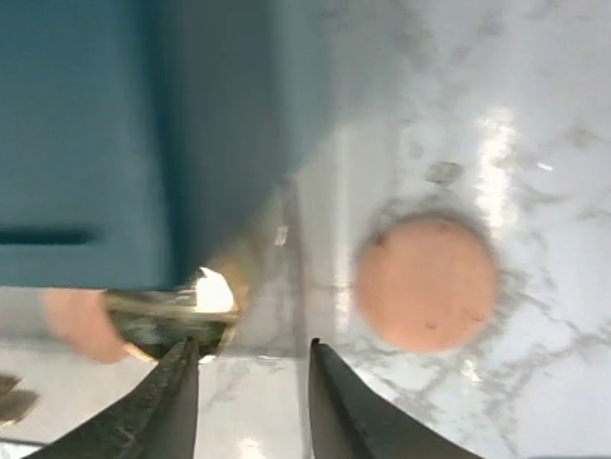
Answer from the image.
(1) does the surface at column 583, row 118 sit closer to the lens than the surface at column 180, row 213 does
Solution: No.
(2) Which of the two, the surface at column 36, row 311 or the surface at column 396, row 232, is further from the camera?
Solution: The surface at column 36, row 311.
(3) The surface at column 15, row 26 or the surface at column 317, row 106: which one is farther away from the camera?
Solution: The surface at column 317, row 106.
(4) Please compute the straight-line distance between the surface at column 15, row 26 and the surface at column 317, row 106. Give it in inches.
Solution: About 6.3 in.
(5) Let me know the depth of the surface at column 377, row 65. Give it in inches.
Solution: About 9.2 in.
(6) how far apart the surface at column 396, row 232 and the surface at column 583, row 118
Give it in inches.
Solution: About 3.2 in.
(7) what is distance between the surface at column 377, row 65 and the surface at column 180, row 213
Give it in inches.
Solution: About 6.4 in.
